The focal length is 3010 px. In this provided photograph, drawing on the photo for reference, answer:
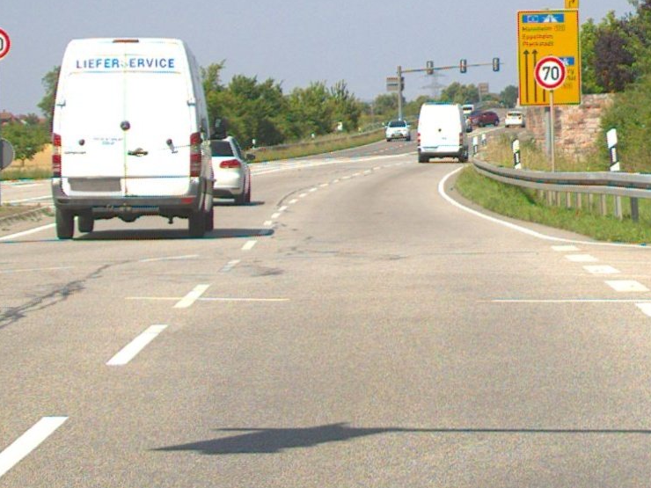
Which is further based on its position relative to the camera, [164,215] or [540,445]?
[164,215]

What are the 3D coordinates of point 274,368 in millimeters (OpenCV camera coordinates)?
(-291, 709, 17335)

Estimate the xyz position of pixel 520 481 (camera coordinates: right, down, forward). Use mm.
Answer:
(767, 929, 11896)

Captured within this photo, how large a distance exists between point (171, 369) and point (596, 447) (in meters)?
4.83

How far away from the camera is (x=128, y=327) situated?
2069 cm

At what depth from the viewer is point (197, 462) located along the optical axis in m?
12.8

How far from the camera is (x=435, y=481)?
39.4 ft

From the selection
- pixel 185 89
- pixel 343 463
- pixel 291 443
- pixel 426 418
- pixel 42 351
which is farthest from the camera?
pixel 185 89

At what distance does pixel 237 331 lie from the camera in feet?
67.0

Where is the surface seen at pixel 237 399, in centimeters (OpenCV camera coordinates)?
(-45, 79, 1547)

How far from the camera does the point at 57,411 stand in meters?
15.1

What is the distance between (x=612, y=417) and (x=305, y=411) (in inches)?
61.7

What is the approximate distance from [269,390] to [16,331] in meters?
5.28

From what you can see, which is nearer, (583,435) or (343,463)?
(343,463)

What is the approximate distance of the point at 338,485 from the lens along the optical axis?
39.1 feet

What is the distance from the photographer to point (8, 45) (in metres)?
54.7

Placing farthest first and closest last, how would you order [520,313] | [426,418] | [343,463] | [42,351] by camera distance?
[520,313] > [42,351] > [426,418] > [343,463]

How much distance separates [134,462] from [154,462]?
0.12 meters

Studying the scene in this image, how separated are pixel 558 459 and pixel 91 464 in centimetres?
196

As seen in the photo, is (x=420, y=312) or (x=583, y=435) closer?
(x=583, y=435)

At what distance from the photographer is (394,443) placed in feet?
43.8

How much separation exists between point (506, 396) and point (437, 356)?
259 cm

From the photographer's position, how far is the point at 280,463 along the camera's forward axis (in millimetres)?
12685
